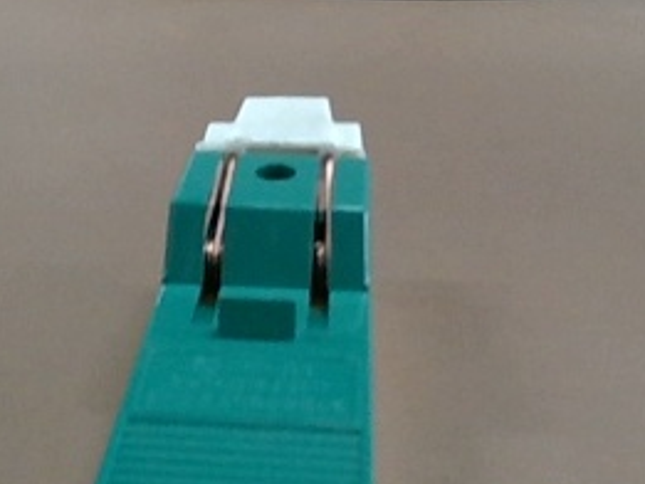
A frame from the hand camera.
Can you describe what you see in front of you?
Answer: I see a green device with two copper-coloured metal strips set into slots and a white part at its far end. There is a round dark hole between the strips and a ridged area closer to me. The background is a plain, blurry brownish-grey surface.
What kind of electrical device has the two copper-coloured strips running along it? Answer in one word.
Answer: Switch
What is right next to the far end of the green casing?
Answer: A white block-like part
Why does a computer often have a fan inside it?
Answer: A fan moves air over the hot parts so that they don't overheat.
Now find how far pixel (282, 450) is from the switch at (245, 450).
Answer: around 0.6 cm
